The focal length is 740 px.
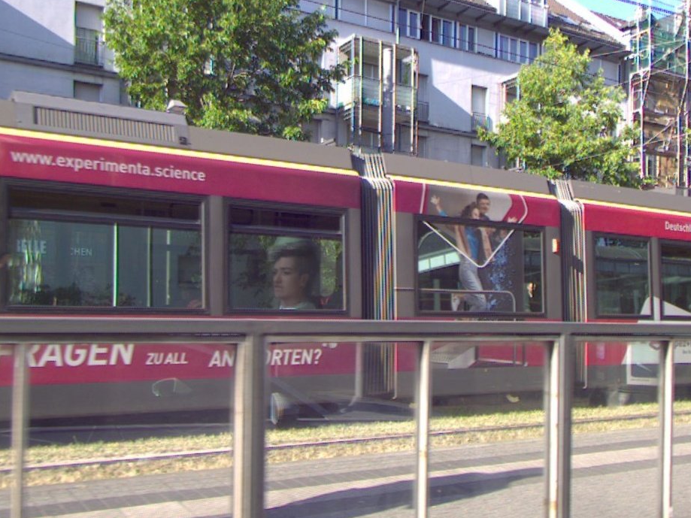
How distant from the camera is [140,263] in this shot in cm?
1017

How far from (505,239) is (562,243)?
1.14 metres

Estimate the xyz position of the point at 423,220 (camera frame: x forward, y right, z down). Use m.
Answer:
(9.67, 1.00, -0.47)

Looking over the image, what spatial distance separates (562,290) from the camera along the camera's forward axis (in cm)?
1087

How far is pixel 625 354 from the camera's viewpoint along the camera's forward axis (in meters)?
11.6

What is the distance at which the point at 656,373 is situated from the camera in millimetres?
2872

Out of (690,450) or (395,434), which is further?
(395,434)

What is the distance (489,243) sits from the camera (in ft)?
33.6

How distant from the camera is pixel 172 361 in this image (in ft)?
25.3

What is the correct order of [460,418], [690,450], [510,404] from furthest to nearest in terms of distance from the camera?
[510,404]
[460,418]
[690,450]

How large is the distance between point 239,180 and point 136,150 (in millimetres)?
1167

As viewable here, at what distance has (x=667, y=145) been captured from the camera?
42.6m

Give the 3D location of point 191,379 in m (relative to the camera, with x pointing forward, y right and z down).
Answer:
(7.77, -1.64, 1.23)

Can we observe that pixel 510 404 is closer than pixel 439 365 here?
No

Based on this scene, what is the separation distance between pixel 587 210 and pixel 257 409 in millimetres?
5751

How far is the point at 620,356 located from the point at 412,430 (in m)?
5.15

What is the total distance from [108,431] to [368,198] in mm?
4028

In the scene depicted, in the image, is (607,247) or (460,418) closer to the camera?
(460,418)

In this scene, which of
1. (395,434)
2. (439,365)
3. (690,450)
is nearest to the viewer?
(690,450)

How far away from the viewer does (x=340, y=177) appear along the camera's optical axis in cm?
903

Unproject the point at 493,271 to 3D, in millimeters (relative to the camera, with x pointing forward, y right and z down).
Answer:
(10251, 2019, 171)

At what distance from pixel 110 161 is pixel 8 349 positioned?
20.4 ft

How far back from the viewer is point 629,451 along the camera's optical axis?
503 centimetres
